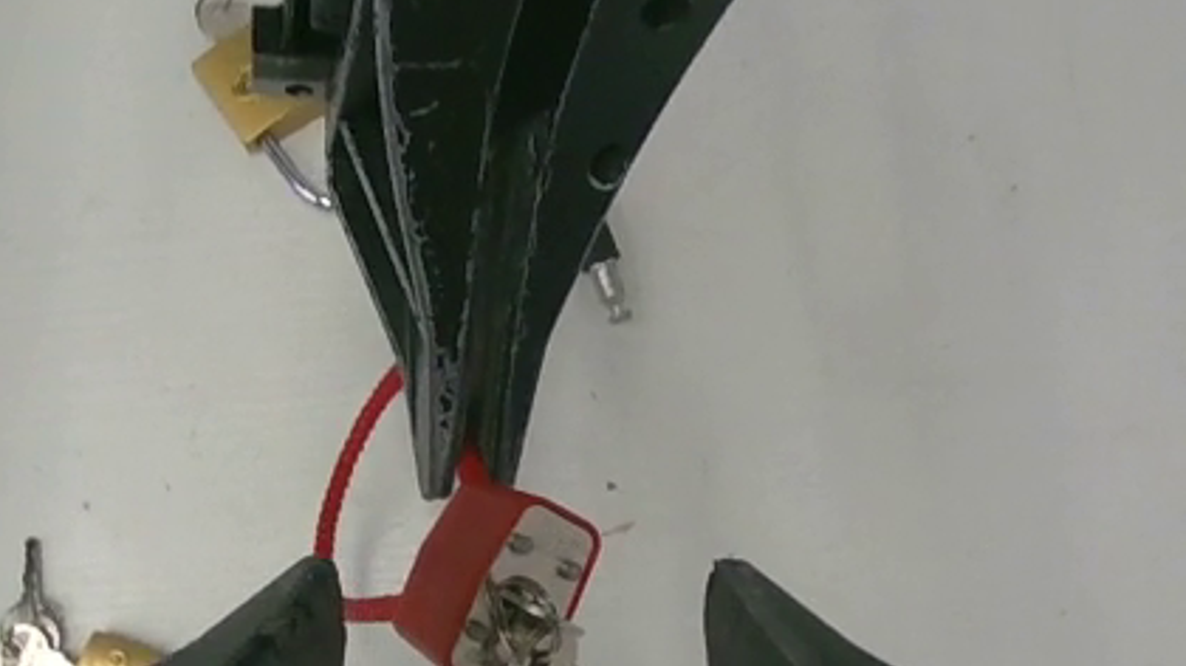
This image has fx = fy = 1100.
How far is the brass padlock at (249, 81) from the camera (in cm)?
41.1
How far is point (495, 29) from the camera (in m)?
0.164
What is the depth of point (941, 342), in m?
0.432
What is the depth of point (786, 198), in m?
0.438
